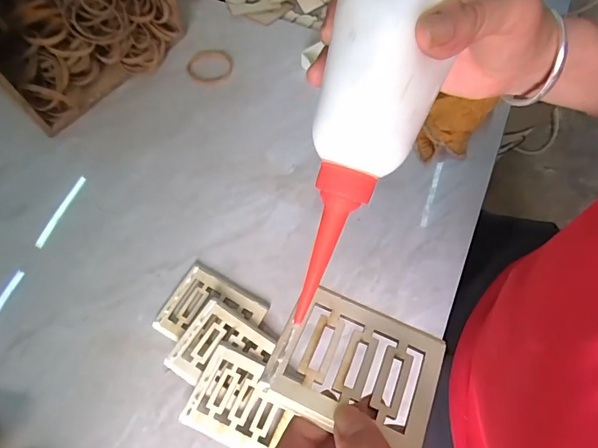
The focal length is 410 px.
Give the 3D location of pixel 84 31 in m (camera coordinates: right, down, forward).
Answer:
(-0.230, -0.207, 0.441)

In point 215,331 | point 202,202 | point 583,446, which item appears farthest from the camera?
point 202,202

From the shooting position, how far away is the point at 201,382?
33.3cm

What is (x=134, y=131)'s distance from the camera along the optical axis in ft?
1.48

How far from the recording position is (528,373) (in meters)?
0.22

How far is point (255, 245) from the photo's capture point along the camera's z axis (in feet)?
1.28

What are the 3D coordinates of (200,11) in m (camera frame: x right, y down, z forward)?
(-0.126, -0.273, 0.528)

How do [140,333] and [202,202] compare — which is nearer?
[140,333]

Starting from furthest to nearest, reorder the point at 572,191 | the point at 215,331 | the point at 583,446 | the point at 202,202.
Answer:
the point at 572,191
the point at 202,202
the point at 215,331
the point at 583,446

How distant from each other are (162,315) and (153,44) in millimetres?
315

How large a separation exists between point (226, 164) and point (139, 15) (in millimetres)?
200

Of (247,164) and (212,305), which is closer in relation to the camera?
(212,305)

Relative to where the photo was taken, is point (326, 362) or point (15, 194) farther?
point (15, 194)

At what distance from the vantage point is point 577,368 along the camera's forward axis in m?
0.20

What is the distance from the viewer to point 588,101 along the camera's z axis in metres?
0.27

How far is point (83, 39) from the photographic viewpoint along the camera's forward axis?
0.42m

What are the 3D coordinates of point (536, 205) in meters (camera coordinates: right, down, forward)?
(0.659, -0.052, 1.140)

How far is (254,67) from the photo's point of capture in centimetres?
47.8

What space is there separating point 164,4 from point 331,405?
1.549 feet

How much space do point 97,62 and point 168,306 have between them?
0.29 meters

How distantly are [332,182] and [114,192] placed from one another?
287mm

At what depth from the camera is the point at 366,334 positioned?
8.55 inches

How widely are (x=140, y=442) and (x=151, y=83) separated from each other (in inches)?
14.62
